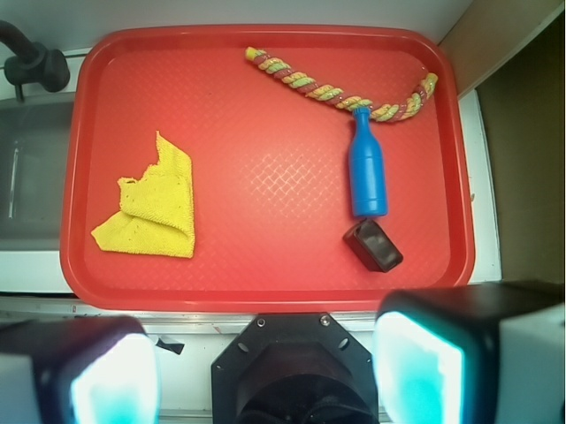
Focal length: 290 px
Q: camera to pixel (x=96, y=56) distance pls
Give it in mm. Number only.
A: 299
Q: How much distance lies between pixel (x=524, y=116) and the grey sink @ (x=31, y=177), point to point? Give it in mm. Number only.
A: 519
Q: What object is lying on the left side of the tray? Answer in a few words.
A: A yellow cloth
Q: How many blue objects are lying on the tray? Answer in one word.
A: One
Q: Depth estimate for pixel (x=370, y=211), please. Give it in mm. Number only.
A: 267
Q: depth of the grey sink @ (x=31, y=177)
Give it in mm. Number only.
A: 293
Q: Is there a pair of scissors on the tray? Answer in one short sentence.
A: No, there are no scissors on the tray.
